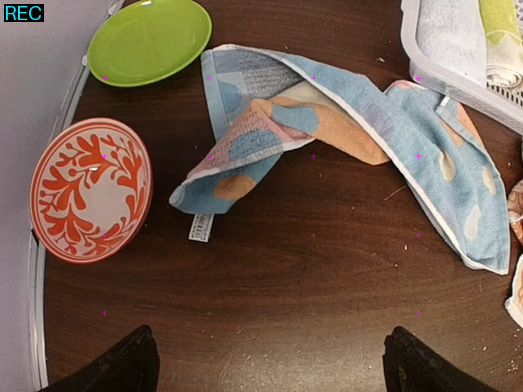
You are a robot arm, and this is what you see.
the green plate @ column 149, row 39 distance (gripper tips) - 32.9 cm
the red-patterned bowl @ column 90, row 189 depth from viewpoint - 21.7 cm
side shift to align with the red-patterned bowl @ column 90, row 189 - 16.7 cm left
